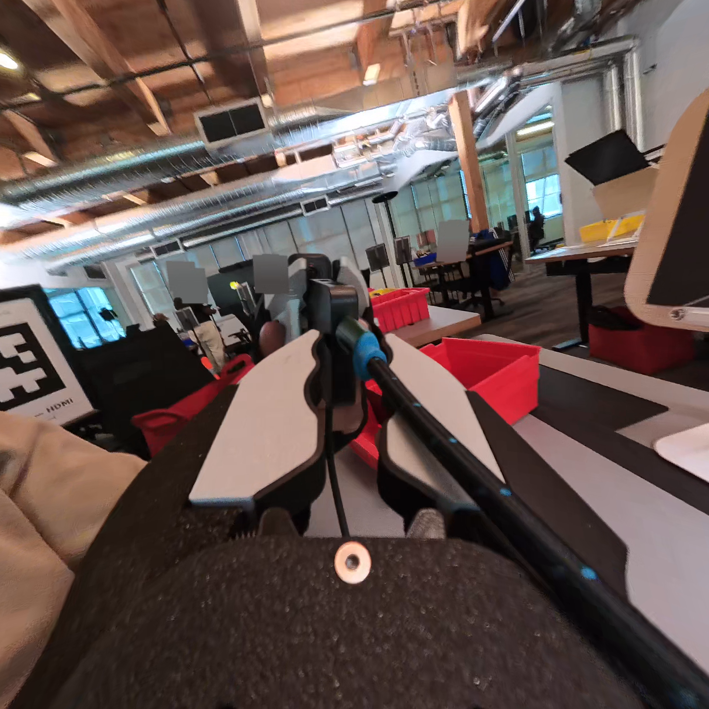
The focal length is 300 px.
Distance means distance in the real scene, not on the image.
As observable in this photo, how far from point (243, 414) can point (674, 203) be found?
0.464 metres

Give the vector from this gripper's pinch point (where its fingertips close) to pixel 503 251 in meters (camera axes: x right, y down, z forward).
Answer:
(1.771, -1.217, 3.398)

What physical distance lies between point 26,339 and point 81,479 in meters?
0.507

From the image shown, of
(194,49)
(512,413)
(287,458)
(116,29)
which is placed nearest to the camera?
(287,458)

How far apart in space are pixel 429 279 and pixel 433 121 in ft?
6.883

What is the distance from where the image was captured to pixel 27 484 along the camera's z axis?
0.890 ft

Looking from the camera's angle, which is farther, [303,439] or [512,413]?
[512,413]

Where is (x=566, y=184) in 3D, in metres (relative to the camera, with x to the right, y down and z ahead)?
(3.029, -2.433, 4.247)

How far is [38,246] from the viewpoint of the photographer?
14.260 ft

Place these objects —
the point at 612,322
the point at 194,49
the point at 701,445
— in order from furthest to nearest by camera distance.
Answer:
the point at 194,49, the point at 612,322, the point at 701,445

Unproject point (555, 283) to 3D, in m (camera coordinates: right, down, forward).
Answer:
(2.861, -1.006, 4.233)

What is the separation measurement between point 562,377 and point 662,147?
2.914m

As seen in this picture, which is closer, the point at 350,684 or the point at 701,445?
the point at 350,684

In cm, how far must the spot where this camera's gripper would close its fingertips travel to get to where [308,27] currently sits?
451.3

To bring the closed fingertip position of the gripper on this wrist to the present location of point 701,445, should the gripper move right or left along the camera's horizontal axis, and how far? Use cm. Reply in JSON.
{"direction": "right", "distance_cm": 38.3}

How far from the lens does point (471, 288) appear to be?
149.57 inches

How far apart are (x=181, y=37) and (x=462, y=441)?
4.248 m

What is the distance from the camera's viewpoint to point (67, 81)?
2749 mm

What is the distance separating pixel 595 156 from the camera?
4.980ft

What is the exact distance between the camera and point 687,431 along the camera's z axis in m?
0.351

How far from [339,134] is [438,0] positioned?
5.019 ft

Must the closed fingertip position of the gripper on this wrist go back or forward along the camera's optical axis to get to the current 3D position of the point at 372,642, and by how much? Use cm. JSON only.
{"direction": "back", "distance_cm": 10.3}

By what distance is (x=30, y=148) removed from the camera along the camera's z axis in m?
3.049

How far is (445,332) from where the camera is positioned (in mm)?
885

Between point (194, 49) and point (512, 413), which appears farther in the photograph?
point (194, 49)

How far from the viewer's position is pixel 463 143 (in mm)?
4074

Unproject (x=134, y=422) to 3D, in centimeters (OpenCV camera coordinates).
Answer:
(-62.2, 19.4, 84.1)
